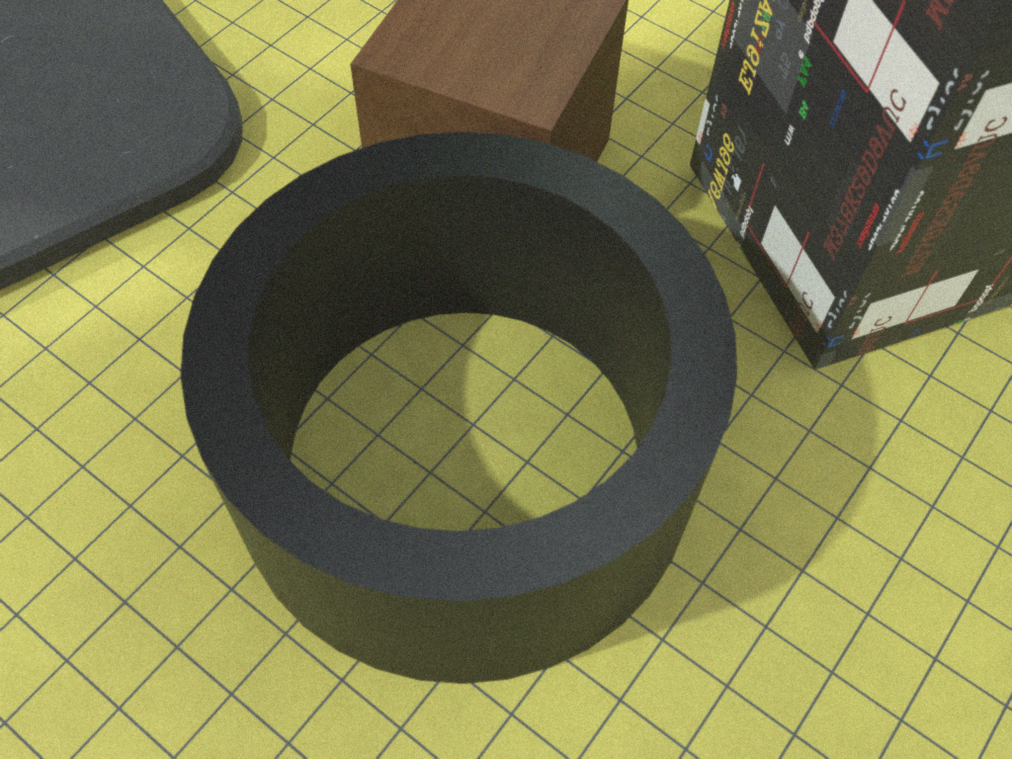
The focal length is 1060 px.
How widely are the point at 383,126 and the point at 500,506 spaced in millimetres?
90

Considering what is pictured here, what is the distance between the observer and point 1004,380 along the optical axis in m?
0.244

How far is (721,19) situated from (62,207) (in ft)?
0.616

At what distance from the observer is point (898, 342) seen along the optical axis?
0.248 meters

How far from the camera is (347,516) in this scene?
17.2 cm

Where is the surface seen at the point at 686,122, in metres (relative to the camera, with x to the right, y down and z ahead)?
(0.049, -0.069, 0.285)

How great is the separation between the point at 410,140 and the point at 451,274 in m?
0.035

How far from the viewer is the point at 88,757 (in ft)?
0.649

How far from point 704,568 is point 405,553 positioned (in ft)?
0.253

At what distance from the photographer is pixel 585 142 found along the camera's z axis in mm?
254

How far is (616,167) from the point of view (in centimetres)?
27.6

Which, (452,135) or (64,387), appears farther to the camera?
(64,387)

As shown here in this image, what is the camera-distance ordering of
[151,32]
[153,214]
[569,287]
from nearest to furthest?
[569,287] < [153,214] < [151,32]

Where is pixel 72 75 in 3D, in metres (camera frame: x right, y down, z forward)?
(-0.113, -0.079, 0.276)

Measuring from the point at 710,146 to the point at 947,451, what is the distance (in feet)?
0.300

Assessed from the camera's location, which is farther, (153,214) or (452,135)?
(153,214)

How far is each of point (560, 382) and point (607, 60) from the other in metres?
0.075

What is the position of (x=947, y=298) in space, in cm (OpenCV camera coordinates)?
(9.9, -1.8, 23.7)

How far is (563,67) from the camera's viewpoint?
0.748 feet

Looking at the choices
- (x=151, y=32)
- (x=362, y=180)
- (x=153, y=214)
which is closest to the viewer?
(x=362, y=180)

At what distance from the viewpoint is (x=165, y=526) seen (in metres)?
0.222

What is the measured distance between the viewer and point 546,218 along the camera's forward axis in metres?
0.216
